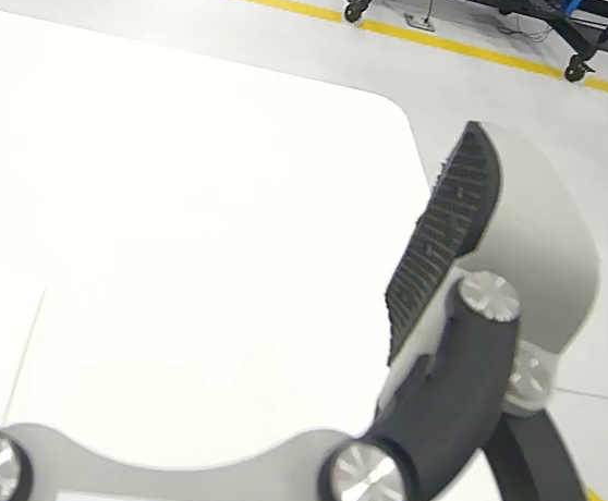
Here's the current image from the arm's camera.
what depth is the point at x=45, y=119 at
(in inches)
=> 14.3 in or so.
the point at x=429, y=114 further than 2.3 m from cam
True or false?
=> False.
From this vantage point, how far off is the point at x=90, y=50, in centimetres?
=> Approximately 42.5 cm.
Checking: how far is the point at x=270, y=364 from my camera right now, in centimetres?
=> Maybe 33.4 cm.
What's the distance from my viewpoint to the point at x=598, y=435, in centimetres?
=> Depth: 132.9 cm.
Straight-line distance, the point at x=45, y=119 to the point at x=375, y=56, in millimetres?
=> Around 1804 mm.
